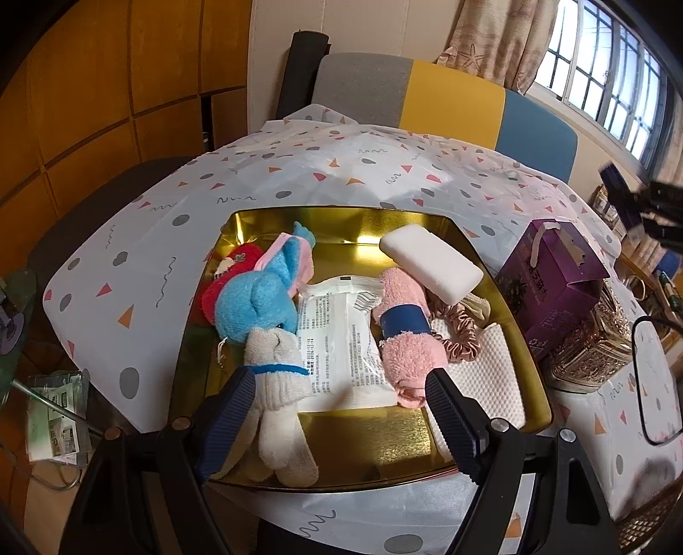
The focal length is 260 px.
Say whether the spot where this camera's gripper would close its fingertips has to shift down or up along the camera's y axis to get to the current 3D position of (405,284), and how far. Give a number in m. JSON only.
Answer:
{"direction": "up", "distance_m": 0.047}

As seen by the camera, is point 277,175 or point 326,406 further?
point 277,175

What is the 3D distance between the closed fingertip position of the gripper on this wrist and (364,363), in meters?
0.06

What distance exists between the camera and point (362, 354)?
0.625 feet

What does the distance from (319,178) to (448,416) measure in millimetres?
463

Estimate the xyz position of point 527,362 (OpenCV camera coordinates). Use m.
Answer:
(0.163, 0.055, 0.179)

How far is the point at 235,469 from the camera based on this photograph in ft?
0.48

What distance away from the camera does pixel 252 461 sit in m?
0.15

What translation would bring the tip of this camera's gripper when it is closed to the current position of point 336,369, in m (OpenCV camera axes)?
(-0.002, 0.019, 0.061)

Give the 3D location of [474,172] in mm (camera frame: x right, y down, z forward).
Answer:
(423, -391, 670)

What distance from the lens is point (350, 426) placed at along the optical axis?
18.4 centimetres

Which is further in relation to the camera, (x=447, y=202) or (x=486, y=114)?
(x=486, y=114)

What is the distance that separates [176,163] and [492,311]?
79.6 centimetres

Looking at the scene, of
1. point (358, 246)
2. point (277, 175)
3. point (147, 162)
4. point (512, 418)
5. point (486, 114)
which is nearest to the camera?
point (512, 418)

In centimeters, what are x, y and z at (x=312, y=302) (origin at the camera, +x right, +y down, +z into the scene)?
(-2.3, 0.4, 22.3)

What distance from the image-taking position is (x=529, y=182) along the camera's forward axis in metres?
0.59

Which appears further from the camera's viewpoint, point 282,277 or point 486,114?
point 486,114

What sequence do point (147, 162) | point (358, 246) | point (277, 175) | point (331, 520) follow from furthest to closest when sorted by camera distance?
point (147, 162), point (277, 175), point (358, 246), point (331, 520)

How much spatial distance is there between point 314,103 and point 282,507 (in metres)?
1.20

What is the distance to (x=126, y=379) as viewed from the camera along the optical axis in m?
0.18

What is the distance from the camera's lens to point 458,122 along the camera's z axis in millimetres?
743

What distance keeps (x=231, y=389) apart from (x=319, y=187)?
0.41 metres

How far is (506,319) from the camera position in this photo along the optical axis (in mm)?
214

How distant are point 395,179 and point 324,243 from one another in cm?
26.2

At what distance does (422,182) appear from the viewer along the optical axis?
19.78 inches

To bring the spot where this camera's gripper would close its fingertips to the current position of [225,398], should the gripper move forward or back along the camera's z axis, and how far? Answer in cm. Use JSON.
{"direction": "back", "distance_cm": 4.6}

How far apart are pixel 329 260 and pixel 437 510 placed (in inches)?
11.09
